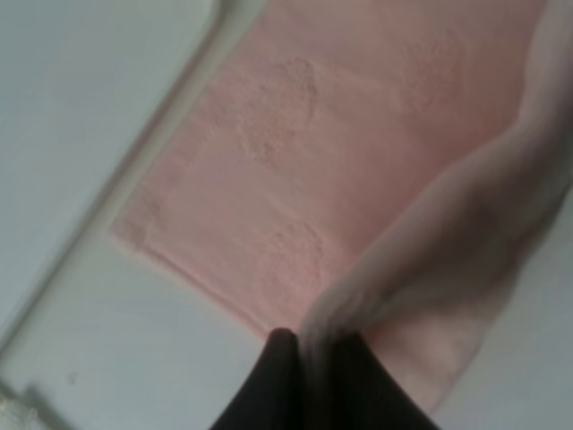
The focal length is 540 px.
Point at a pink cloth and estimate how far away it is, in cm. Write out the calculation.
Position in the image: (345, 102)
Endpoints: (237, 50), (423, 187)
Span in pixels = sqrt((423 - 237)^2 + (187 - 50)^2) = 231 px
True span ≈ 9.3 cm
Distance = focal length * true span / span in pixels = 540 * 9.3 / 231 = 21.7 cm
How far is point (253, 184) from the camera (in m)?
0.21
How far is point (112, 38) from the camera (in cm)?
23.4
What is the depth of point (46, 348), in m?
0.22
